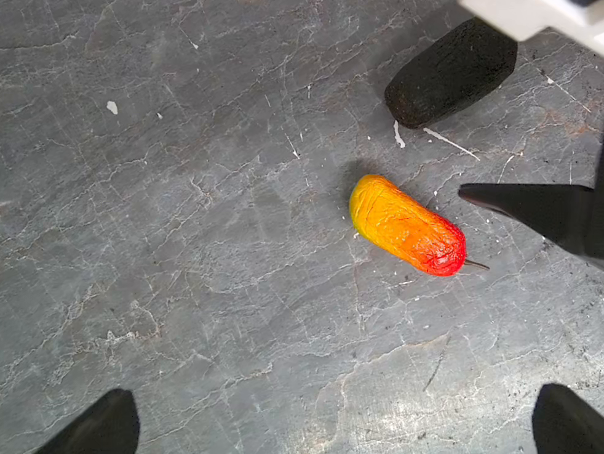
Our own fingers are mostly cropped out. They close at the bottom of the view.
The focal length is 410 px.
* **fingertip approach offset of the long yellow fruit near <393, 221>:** 0.165 meters
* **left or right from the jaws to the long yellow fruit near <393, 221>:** right
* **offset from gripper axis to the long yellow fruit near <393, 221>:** right 0.039 meters, down 0.053 meters
